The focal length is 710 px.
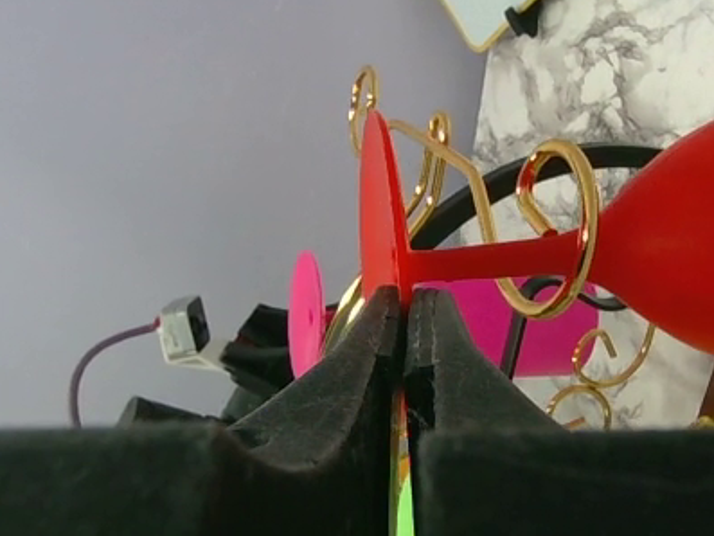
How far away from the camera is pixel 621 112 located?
57.2cm

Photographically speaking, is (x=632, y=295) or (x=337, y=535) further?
(x=632, y=295)

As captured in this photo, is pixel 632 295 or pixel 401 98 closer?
pixel 632 295

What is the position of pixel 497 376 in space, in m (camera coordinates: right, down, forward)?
(0.019, 0.015, 0.095)

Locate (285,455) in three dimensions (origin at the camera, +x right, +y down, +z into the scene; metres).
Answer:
(-0.007, 0.018, 0.071)

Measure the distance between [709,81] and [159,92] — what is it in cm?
59.8

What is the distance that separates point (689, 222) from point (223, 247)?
0.768m

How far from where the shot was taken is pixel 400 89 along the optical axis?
87.9 cm

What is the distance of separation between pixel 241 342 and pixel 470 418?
55.5 centimetres

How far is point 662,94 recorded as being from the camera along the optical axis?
1.702 feet

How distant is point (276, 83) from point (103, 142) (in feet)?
0.673

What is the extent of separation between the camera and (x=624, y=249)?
0.576 feet

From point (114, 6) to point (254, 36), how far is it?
5.98 inches

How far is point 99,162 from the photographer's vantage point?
83.5cm

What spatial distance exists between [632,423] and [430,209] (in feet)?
1.174

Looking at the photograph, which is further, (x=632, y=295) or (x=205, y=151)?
(x=205, y=151)

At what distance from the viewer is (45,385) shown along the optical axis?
0.900 meters

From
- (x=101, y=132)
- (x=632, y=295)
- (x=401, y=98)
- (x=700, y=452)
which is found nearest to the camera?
(x=700, y=452)

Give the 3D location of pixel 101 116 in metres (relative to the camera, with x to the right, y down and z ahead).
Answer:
(-0.285, -0.172, 0.820)

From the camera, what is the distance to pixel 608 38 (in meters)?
0.593

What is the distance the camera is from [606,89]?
59.4cm

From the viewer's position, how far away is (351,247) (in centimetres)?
92.8

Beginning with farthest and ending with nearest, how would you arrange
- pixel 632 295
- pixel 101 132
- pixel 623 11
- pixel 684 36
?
pixel 101 132 > pixel 623 11 > pixel 684 36 > pixel 632 295
